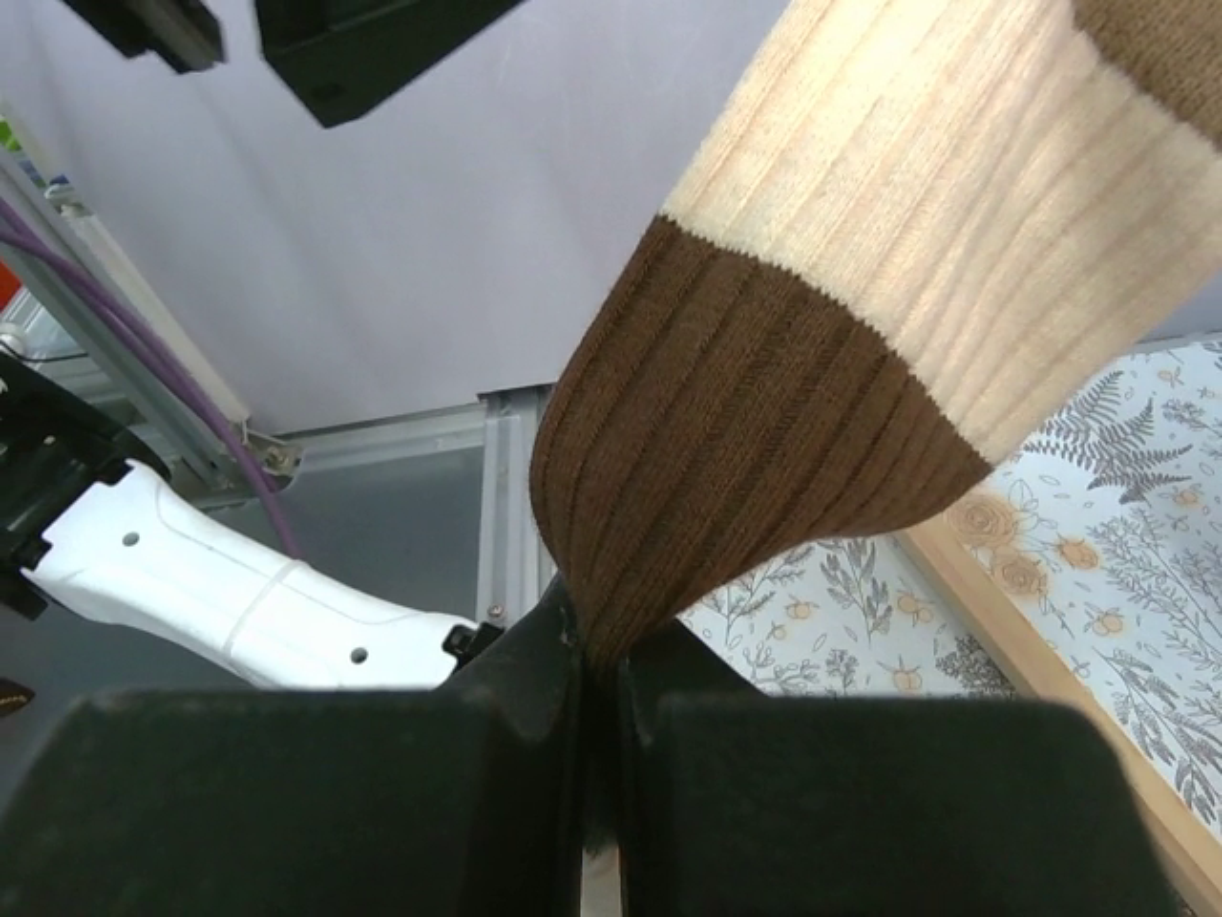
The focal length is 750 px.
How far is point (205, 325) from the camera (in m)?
0.523
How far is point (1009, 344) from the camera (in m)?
0.098
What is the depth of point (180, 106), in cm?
41.2
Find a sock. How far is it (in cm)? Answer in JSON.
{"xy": [944, 201], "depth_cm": 8.9}
